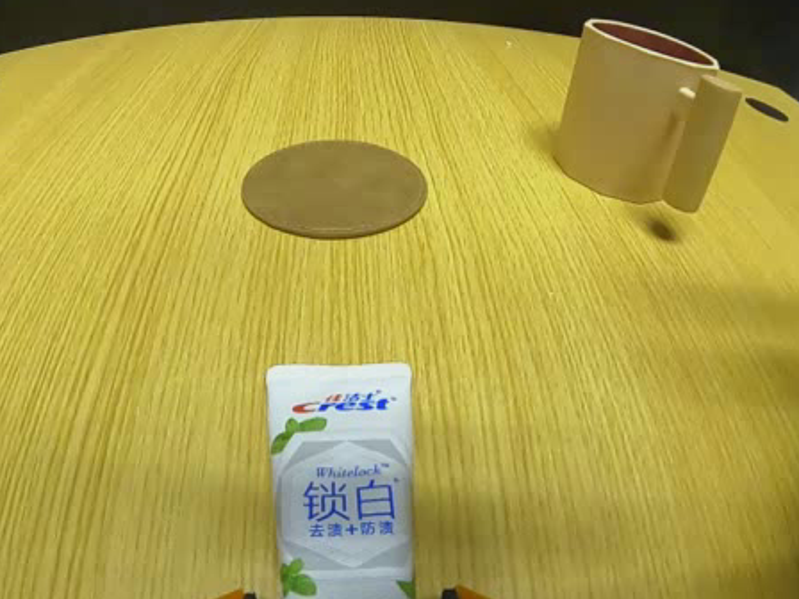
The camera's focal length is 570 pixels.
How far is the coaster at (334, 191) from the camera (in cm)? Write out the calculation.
True size ≈ 8.9 cm
Edges: (241, 189), (427, 189)
Apparent size = 427 − 241 = 186 px
Depth = focal length × true size ÷ apparent size = 570 × 8.9 ÷ 186 = 27.3 cm
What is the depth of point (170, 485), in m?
0.164
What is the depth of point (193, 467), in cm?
16.8
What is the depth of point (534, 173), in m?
0.279
